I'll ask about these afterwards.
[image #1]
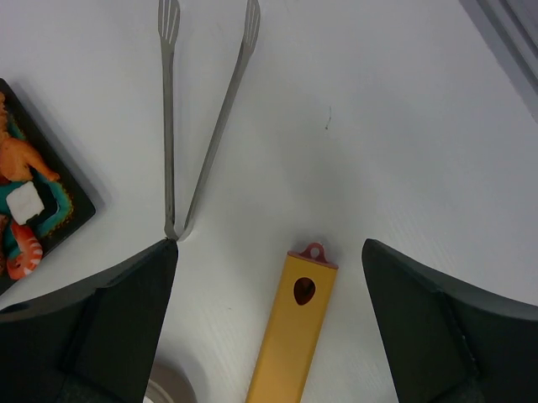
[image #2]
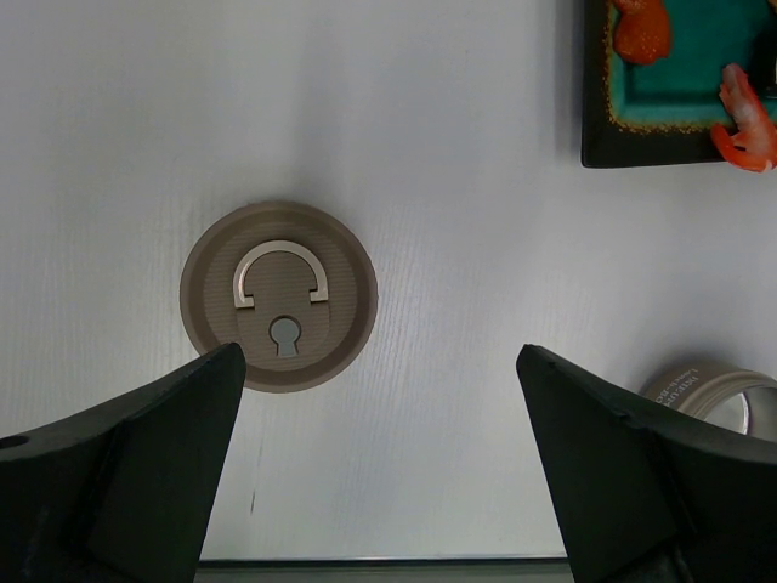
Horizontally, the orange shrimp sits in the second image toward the right.
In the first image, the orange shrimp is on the left.
